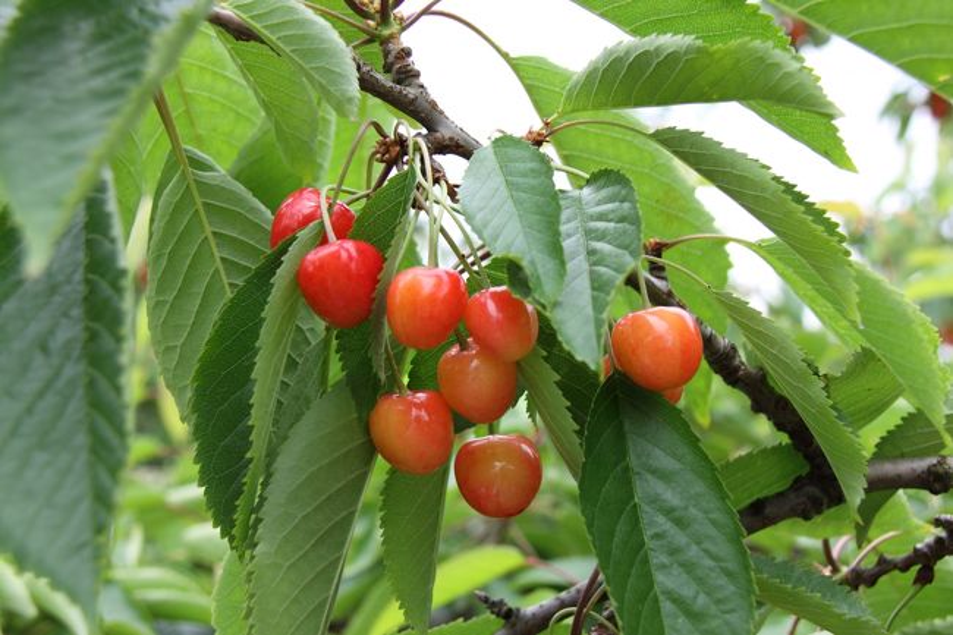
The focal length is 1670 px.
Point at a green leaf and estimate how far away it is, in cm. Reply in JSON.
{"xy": [227, 395], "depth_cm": 43.4}
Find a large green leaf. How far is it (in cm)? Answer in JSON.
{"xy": [647, 181], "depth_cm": 54.2}
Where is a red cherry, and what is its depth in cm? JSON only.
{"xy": [340, 280], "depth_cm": 40.6}
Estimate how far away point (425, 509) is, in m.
0.450
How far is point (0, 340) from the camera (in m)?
0.337
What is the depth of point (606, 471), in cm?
40.5
